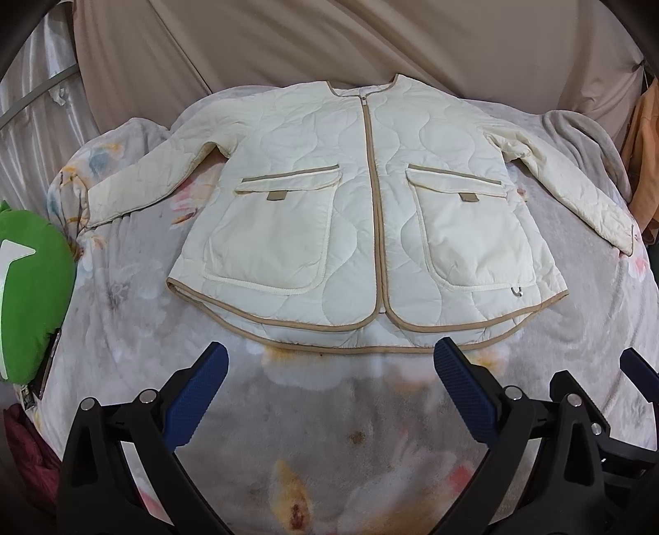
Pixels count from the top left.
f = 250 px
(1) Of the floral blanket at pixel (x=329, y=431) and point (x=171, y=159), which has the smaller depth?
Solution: The floral blanket at pixel (x=329, y=431)
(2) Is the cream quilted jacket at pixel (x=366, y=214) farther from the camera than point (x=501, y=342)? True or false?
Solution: True
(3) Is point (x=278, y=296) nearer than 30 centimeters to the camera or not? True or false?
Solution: True
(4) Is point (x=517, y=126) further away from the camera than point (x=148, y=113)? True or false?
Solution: False
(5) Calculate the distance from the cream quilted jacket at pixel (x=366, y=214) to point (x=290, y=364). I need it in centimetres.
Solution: 19.2 centimeters
